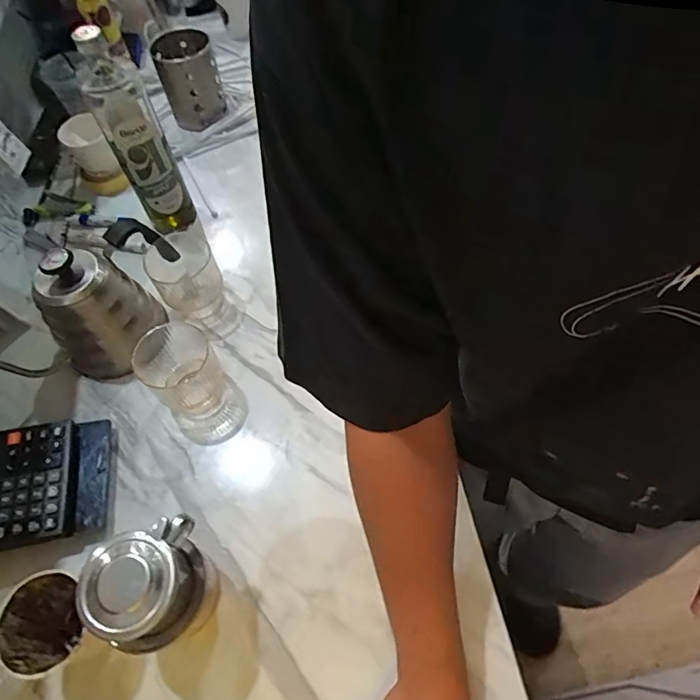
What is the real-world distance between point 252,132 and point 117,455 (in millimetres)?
611

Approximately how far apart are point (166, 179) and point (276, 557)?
51.8 cm

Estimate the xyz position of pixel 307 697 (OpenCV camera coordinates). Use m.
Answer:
(-0.039, 0.320, 0.448)

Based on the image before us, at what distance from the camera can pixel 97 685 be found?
18.04 inches

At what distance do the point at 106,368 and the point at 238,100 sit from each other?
564mm

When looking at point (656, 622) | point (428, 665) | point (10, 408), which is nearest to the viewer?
point (428, 665)

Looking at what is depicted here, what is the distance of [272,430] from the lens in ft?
1.921

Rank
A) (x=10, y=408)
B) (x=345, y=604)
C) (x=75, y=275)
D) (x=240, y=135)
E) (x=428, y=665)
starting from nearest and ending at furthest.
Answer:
(x=428, y=665) → (x=345, y=604) → (x=75, y=275) → (x=10, y=408) → (x=240, y=135)

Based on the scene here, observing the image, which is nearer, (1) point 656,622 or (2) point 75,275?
(2) point 75,275

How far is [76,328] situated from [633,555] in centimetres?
74.1

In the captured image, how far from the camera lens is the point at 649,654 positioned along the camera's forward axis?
1.150m

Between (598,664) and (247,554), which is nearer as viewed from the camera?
(247,554)

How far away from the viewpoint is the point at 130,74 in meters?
0.615

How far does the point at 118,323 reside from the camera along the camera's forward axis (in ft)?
1.946

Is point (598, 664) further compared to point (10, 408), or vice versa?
point (598, 664)

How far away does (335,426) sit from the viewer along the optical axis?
588 millimetres

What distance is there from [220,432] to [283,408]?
8.1 centimetres

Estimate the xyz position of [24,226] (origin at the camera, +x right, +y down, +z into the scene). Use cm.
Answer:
(-50.5, -19.2, 75.5)

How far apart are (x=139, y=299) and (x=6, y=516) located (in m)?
0.272

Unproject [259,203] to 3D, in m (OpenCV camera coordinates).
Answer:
(-0.152, -0.245, 0.816)

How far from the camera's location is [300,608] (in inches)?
18.98

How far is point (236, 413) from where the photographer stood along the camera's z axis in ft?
1.966

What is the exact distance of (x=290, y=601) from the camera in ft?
1.593
